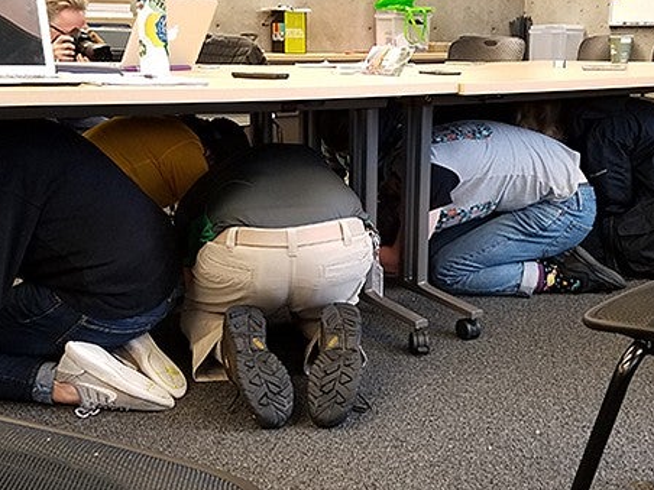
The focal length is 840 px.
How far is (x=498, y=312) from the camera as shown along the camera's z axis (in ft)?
8.11

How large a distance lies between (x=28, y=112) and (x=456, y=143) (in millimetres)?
1259

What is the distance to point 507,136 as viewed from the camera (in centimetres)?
249

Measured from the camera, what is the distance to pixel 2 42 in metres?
1.72

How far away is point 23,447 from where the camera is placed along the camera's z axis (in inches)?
30.5

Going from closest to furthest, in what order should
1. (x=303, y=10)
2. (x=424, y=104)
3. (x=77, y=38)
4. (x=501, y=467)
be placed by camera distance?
(x=501, y=467), (x=424, y=104), (x=77, y=38), (x=303, y=10)

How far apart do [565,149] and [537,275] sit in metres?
0.40

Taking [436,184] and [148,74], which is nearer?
[148,74]

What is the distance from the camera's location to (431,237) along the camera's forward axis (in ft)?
8.58

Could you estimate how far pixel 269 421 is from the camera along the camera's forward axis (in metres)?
1.71

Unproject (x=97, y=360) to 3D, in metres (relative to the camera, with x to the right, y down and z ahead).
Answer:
(-0.48, 0.24, 1.79)

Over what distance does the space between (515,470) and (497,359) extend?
1.86ft

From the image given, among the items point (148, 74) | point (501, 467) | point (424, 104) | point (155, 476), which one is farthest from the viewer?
point (424, 104)

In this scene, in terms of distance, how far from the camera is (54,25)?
3115mm

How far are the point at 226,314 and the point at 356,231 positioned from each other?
351 mm

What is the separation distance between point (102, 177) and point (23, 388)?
1.61 ft

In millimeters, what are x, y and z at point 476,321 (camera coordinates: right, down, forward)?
(402, 206, 2254)

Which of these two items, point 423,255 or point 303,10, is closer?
point 423,255

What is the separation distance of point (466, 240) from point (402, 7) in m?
3.19

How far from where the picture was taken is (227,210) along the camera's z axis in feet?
6.19

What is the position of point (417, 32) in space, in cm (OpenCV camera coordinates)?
(59, -139, 548)

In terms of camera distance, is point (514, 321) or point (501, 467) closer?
point (501, 467)

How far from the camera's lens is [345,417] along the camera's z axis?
5.68ft
